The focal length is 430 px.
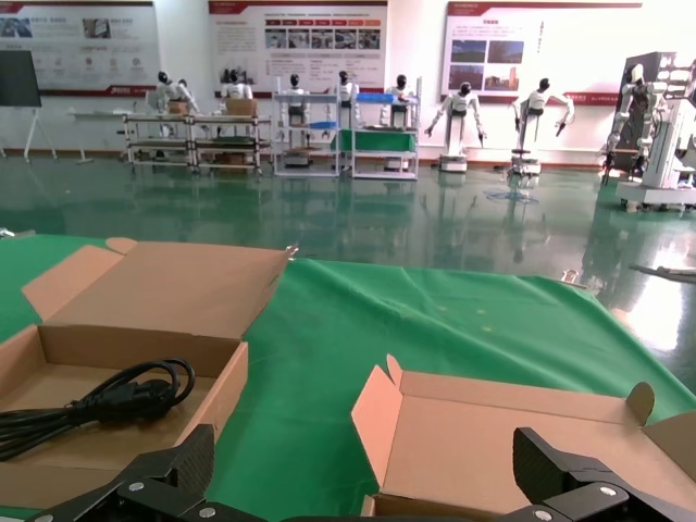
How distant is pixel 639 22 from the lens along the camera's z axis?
4.731 meters

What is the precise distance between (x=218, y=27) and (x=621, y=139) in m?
4.868

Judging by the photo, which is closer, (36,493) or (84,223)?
(36,493)

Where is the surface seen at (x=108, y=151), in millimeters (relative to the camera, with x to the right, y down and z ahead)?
(-3038, -1400, 5302)

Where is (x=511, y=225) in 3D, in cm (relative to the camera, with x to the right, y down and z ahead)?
(135.0, -31.4, 355.6)

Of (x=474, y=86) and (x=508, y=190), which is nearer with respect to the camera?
(x=508, y=190)

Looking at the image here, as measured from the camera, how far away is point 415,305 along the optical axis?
67.1 centimetres

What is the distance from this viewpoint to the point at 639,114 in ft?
15.081

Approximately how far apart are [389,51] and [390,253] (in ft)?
10.856

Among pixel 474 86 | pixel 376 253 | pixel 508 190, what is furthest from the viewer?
pixel 474 86

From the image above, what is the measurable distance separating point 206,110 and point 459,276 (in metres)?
5.240

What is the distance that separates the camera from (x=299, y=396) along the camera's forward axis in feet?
1.538

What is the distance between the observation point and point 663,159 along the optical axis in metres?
4.070

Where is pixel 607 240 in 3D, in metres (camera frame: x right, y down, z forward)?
(2.037, -0.177, 3.348)

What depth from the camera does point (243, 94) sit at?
4.837 m

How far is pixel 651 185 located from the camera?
4.174 m

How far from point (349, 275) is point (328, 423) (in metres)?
0.362

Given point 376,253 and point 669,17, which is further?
point 669,17

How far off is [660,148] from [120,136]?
5987 millimetres

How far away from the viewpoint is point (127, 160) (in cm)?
530.9

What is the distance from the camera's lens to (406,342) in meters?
0.579

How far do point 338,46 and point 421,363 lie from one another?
17.187 feet

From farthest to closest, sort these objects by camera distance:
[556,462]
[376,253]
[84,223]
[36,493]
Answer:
[84,223]
[376,253]
[36,493]
[556,462]
